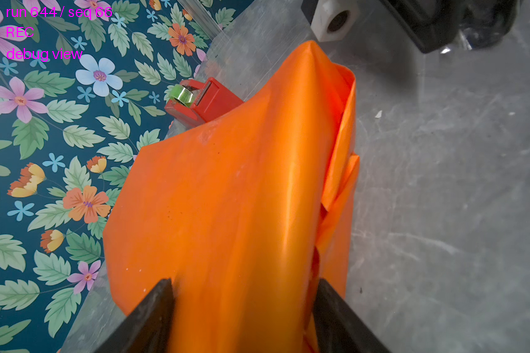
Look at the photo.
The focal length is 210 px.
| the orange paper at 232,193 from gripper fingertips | 4.2 cm |
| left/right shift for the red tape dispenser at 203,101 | Left 4.6 cm |
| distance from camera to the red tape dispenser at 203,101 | 25.4 cm |
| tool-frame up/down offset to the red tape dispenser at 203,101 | Up 4.7 cm |
